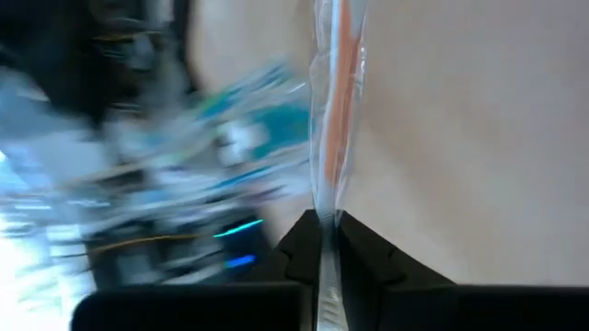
> Quick one: the spot at (403, 226) or the spot at (575, 41), which is farther out from the camera?
Of the two, the spot at (575, 41) and the spot at (403, 226), the farther is the spot at (403, 226).
> Tell me the depth offset from the spot at (546, 56) to the spot at (304, 26).
Compared with the spot at (546, 56), the spot at (304, 26) is farther from the lens by 151 mm.
> How far is the spot at (525, 203) from where the picture was taken?
The spot at (525, 203) lies at roughly 181 mm from the camera.
